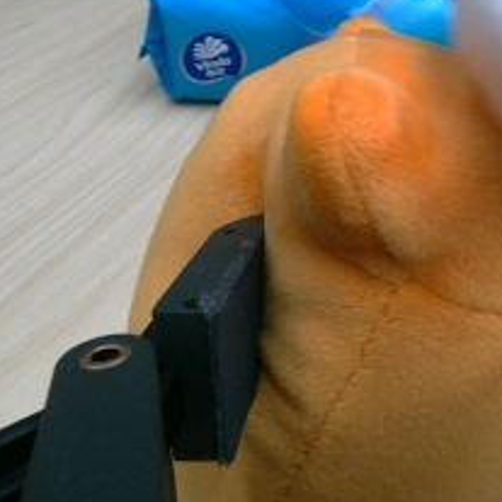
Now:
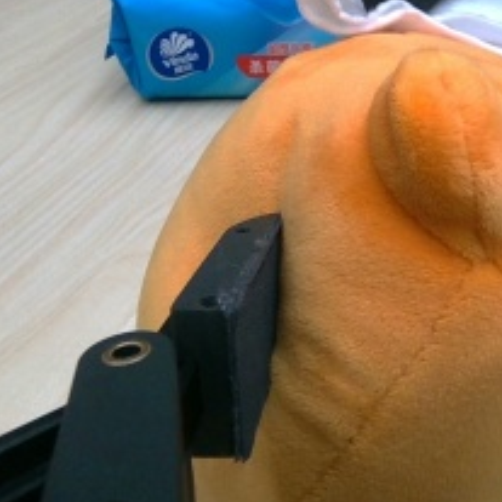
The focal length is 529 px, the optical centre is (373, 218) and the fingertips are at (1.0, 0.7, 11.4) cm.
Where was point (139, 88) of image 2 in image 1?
[169, 89]
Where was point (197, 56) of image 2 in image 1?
[230, 62]
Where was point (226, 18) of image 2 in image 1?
[262, 25]
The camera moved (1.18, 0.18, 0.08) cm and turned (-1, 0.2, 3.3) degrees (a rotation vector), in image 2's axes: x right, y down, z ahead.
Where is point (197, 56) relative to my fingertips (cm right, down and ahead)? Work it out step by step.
Match in image 1: (230, 62)
Lens distortion: small
Corrected for the turn = (230, 62) rotated by (1, -0.2, -3.3) degrees = (218, 60)
Shift in x = 218 - 197 = 21 px
Pixels from centre = 218 - 373 = -155 px
Depth = (focal length * move right - pixels from centre * move ahead) / shift = (529 * 1.18 - (-155) * 0.08) / 21 = (624.22 - (-12.4)) / 21 = 636.62 / 21 = 30.3 cm
Right of the camera = (x - centre x) * depth / focal length = (197 - 373) * 30.3 / 529 = -10.1 cm
Down from the camera = (y - centre y) * depth / focal length = (56 - 218) * 30.3 / 529 = -9.3 cm
Offset = (right, down, depth) - fingertips = (-10.1, -9.3, 30.3) - (1.0, 0.7, 11.4) = (-11.1, -10.0, 18.9) cm
Between the fingers? no
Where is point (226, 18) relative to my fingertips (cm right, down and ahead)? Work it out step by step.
Match in image 1: (262, 25)
Lens distortion: small
Corrected for the turn = (262, 25) rotated by (1, -0.2, -3.3) degrees = (248, 21)
Shift in x = 248 - 226 = 22 px
Pixels from centre = 248 - 373 = -125 px
Depth = (focal length * move right - pixels from centre * move ahead) / shift = (529 * 1.18 - (-125) * 0.08) / 22 = (624.22 - (-10)) / 22 = 634.22 / 22 = 28.8 cm
Right of the camera = (x - centre x) * depth / focal length = (226 - 373) * 28.8 / 529 = -8.0 cm
Down from the camera = (y - centre y) * depth / focal length = (18 - 218) * 28.8 / 529 = -10.9 cm
Offset = (right, down, depth) - fingertips = (-8.0, -10.9, 28.8) - (1.0, 0.7, 11.4) = (-9.0, -11.6, 17.4) cm
Between the fingers? no
